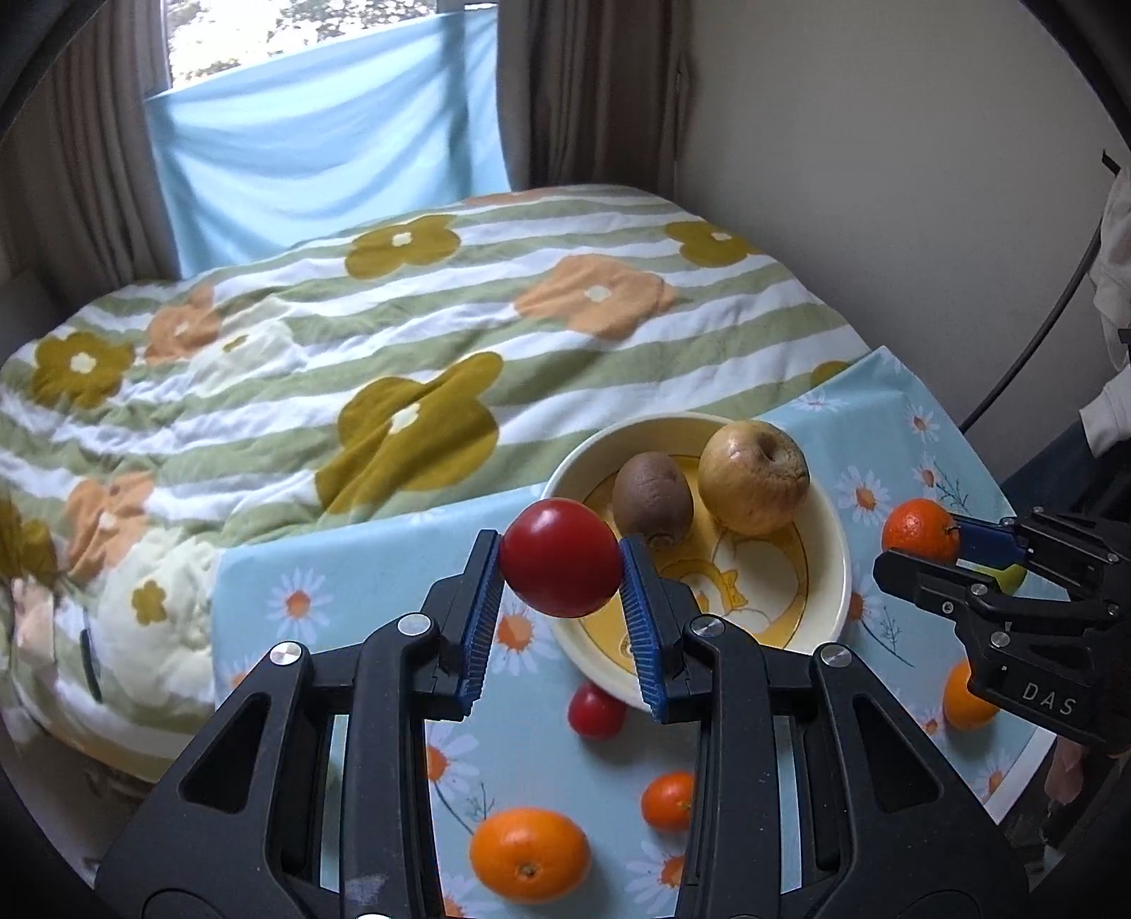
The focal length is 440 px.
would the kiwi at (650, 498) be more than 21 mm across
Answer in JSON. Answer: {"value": true}
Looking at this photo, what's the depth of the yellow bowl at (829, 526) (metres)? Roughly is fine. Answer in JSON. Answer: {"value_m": 0.24}
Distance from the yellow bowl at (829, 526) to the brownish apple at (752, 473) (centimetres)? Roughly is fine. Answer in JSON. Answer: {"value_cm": 8}
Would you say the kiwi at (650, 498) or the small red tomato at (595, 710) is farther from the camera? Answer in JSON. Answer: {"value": "kiwi"}
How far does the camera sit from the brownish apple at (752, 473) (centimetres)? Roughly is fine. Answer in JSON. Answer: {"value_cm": 23}
